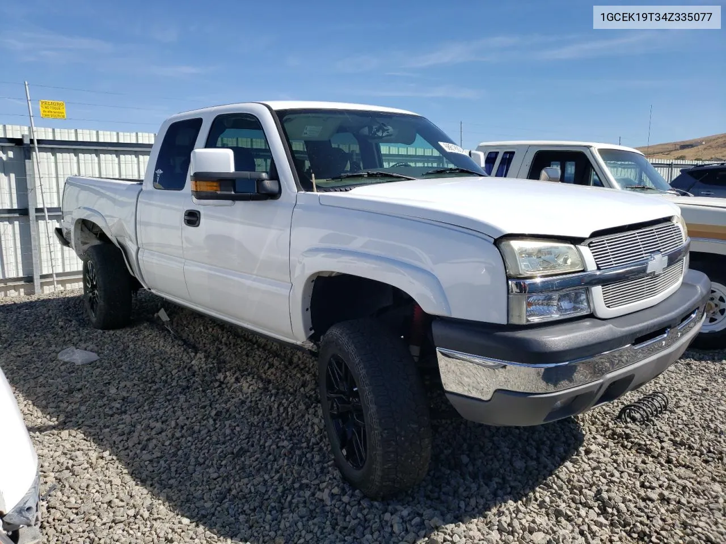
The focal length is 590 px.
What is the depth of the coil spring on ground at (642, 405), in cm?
383.0
